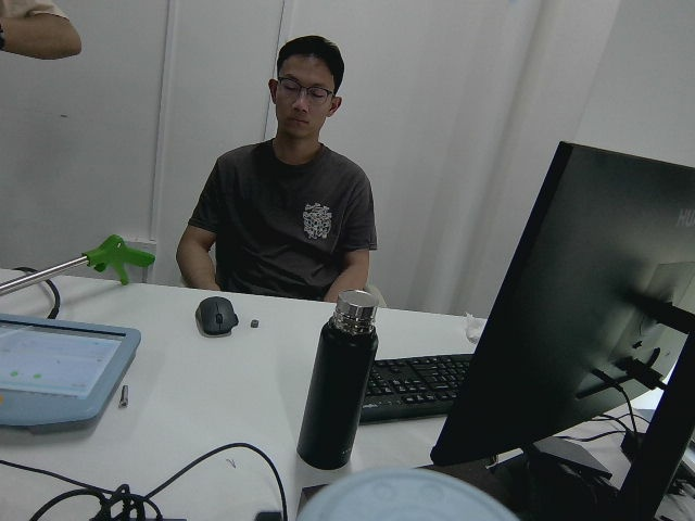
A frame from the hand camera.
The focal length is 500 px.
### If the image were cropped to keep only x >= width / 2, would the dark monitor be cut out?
no

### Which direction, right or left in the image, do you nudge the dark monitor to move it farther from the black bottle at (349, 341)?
right

